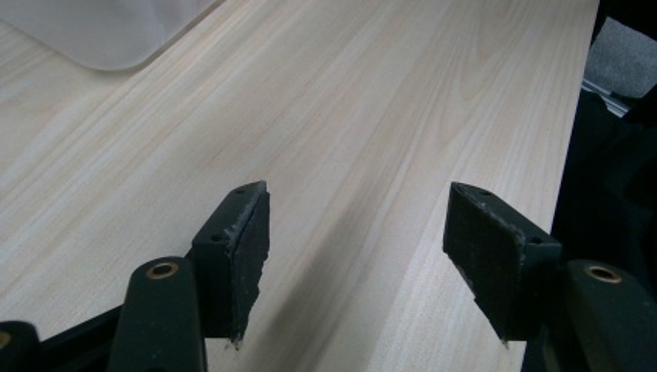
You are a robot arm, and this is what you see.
the translucent container at pixel (109, 36) distance from viewpoint (m) = 0.171
pixel (577, 295) camera depth (m) = 0.061
distant one of pixel (16, 192), pixel (580, 56) = pixel (580, 56)
pixel (611, 33) minus pixel (337, 203) depth (m) = 1.293
